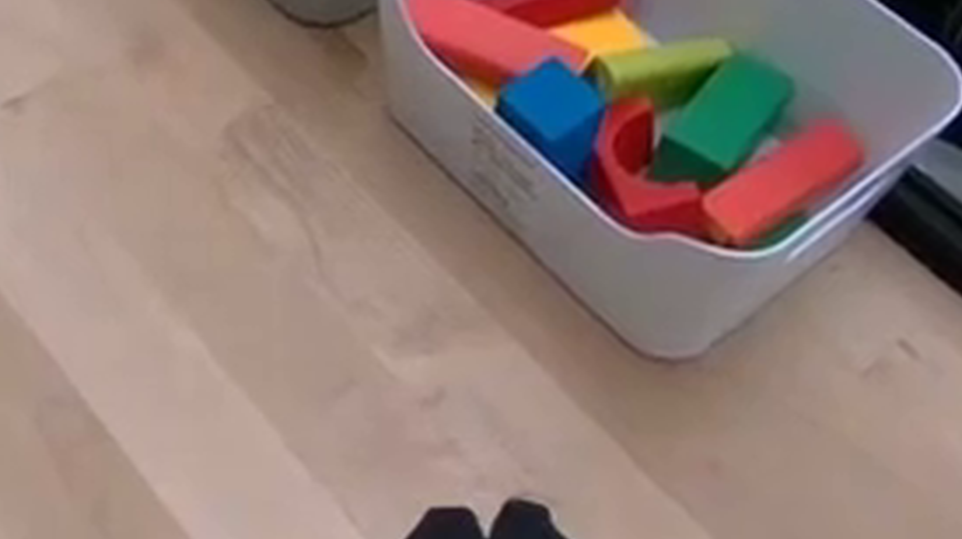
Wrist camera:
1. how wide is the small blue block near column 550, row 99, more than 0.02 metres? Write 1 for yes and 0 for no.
1
